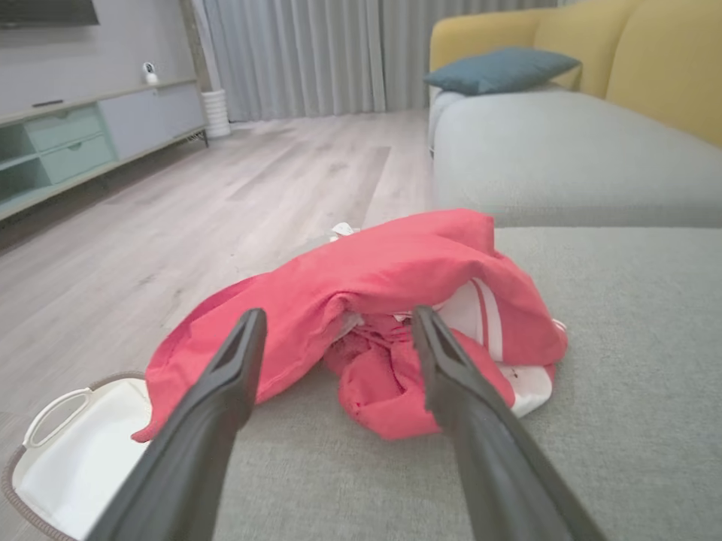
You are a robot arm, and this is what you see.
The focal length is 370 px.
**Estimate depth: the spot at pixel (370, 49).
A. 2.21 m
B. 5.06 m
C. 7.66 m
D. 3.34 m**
D

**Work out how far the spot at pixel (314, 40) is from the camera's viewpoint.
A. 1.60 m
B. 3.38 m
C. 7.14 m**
B

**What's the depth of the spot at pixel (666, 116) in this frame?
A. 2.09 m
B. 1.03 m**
B

